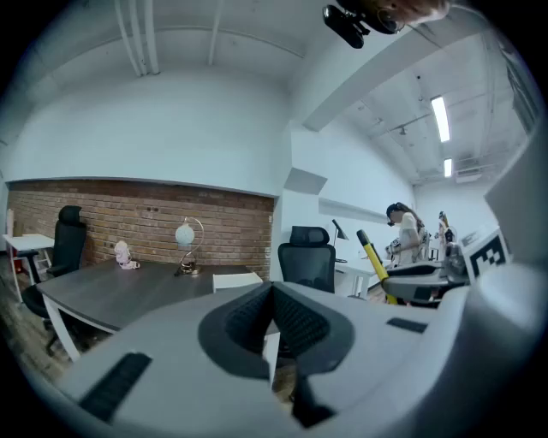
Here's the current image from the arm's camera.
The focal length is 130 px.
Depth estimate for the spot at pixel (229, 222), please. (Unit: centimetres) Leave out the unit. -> 111
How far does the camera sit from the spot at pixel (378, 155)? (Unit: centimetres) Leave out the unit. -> 233
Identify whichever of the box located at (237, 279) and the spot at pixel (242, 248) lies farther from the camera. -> spot at pixel (242, 248)
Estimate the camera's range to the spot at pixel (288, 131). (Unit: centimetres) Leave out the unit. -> 108
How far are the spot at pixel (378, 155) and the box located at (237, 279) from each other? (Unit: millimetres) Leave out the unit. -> 3608
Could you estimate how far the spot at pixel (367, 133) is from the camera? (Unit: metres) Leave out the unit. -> 2.14
